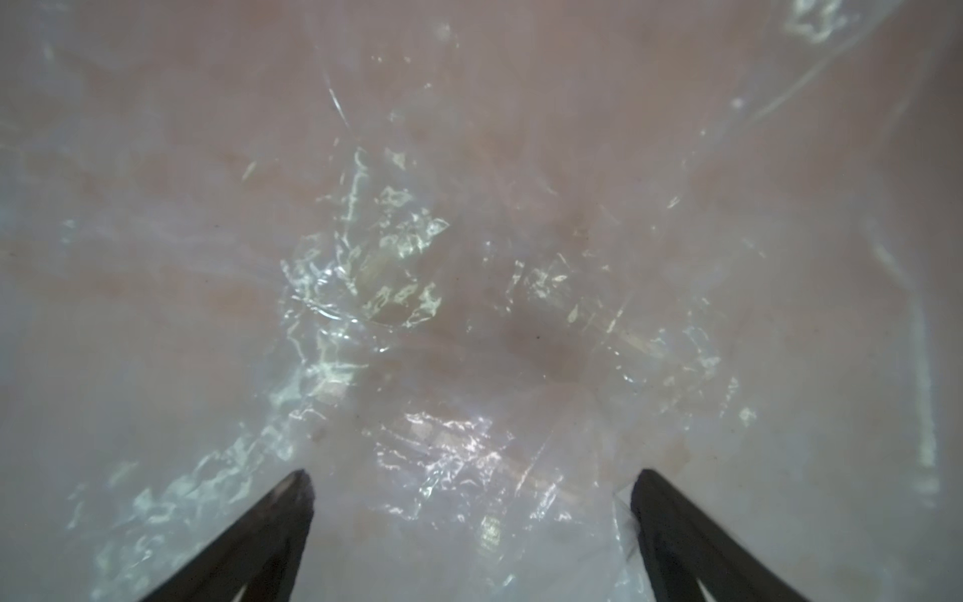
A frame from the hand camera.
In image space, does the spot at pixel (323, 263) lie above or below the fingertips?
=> Above
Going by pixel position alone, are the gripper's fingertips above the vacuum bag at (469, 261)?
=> No
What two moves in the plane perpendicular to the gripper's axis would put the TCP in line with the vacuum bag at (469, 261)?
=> 0.003 m left; 0.048 m up
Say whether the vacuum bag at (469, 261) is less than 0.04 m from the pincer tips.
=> No
